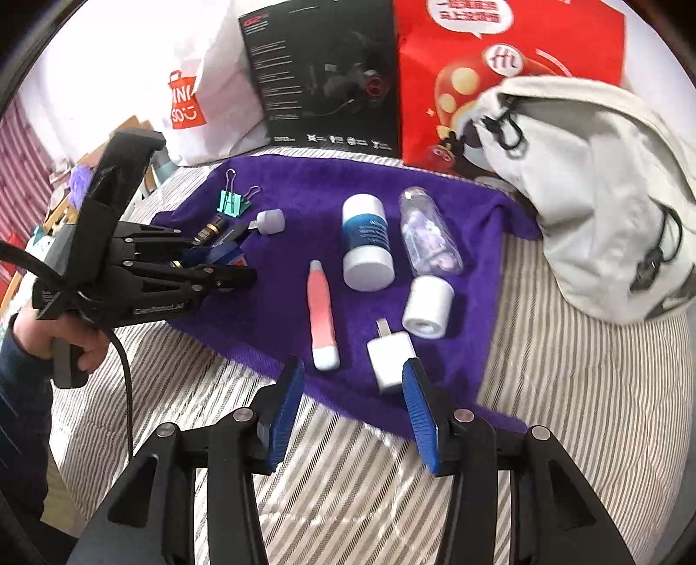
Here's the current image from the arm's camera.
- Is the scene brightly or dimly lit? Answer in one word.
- Brightly
- Estimate, in the real 3D scene, the distance from the striped mattress at x=370, y=478 to point x=130, y=318. In centimetres, please. Answer in JSON.
- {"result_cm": 17.1}
- Depth estimate for the striped mattress at x=370, y=478, please. In centimetres, please. Answer in JSON.
- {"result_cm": 13.7}
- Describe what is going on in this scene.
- Several small items are laid out on a purple cloth spread over a striped surface, with bags and a black box around the far edge. A hand on the left holds a black gripper over the cloth, and another pair of black jaws with blue pads reaches in from the bottom of the view.
- depth from camera for point x=483, y=243
In centimetres, please. Answer in JSON.
- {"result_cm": 18.9}
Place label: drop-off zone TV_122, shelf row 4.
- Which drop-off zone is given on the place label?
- The drop-off zone is TV_122.
- From the camera, how far is point x=384, y=171 (centimetres)? Answer in JSON.
- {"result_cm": 23.7}
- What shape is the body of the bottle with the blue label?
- Cylindrical
